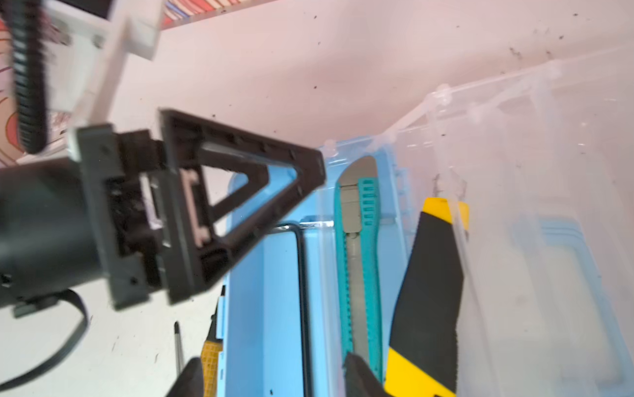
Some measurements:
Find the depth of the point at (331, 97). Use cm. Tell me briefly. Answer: From the viewpoint of this photo, the point at (331, 97) is 40.8 cm away.
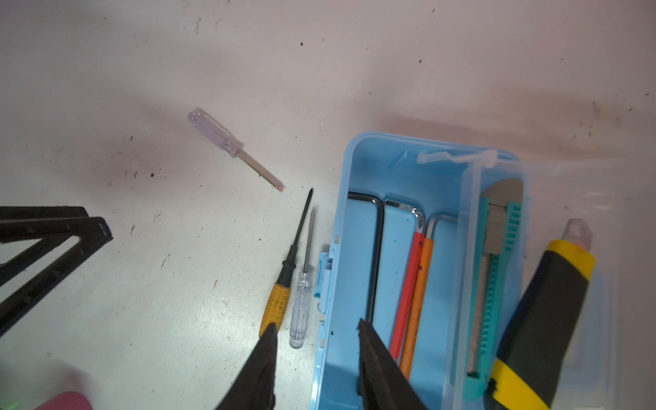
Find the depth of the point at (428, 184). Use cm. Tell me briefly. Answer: From the viewpoint of this photo, the point at (428, 184) is 26.6 cm away.
